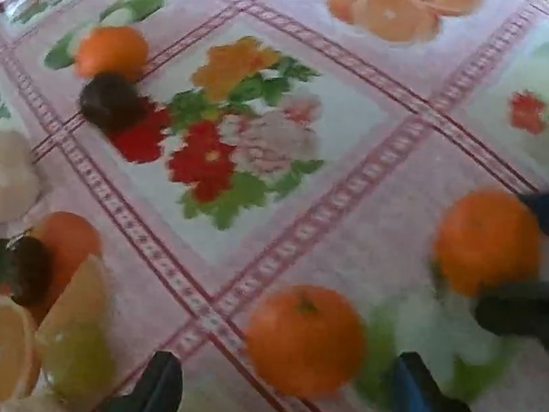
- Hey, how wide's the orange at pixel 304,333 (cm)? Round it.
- About 3 cm.
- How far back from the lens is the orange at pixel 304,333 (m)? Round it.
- 0.10 m, roughly.
